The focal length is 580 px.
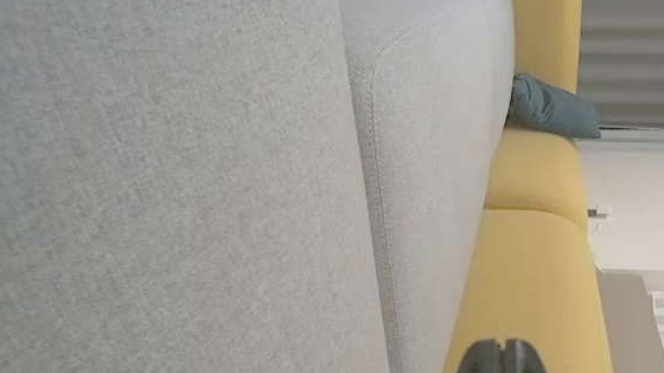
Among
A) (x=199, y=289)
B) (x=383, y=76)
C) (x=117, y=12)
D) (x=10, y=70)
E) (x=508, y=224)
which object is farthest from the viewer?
(x=508, y=224)

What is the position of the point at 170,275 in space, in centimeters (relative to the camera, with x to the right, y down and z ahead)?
(-5.3, 3.0, 21.1)

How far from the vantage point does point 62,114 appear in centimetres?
17.9

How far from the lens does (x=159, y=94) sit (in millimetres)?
216

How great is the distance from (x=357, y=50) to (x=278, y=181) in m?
0.377

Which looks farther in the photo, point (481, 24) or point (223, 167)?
point (481, 24)

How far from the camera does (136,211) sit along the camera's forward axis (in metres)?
0.200

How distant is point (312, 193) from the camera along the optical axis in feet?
1.075

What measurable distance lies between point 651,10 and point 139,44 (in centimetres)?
373.1

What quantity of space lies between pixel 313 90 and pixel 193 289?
15.5 centimetres

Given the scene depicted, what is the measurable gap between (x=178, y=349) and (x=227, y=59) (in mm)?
114

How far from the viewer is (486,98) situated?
1.437m

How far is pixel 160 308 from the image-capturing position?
205mm

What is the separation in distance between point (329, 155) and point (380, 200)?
11.38 inches

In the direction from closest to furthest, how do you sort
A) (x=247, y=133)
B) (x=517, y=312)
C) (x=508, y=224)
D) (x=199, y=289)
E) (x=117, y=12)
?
1. (x=117, y=12)
2. (x=199, y=289)
3. (x=247, y=133)
4. (x=517, y=312)
5. (x=508, y=224)

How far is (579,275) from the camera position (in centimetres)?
131.1

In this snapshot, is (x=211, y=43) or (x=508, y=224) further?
(x=508, y=224)

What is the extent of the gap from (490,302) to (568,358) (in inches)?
9.70

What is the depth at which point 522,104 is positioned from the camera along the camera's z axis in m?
2.425

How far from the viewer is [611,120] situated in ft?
11.544

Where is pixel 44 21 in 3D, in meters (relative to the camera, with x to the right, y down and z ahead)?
(-0.069, -0.039, 0.177)

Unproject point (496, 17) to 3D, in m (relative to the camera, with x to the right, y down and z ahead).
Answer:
(0.481, -0.504, 1.774)
